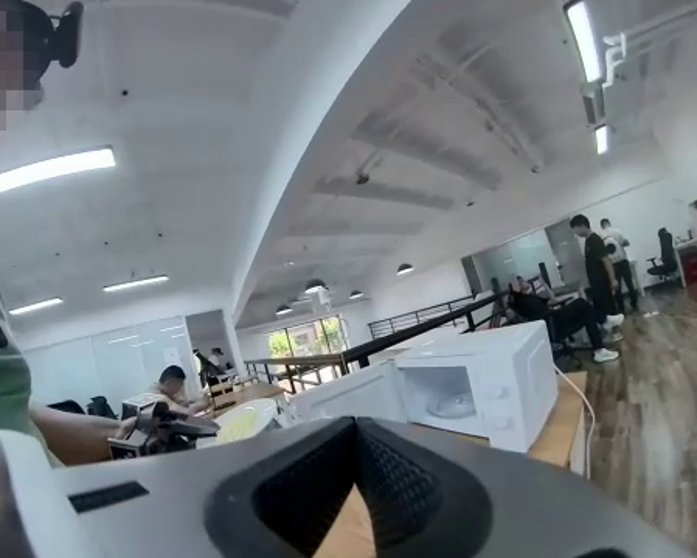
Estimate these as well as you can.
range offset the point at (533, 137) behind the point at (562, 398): 9 ft
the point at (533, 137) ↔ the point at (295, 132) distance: 15 ft
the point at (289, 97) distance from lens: 5 ft
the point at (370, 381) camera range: 2 ft
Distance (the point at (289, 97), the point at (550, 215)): 20 ft
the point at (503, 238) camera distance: 18 ft
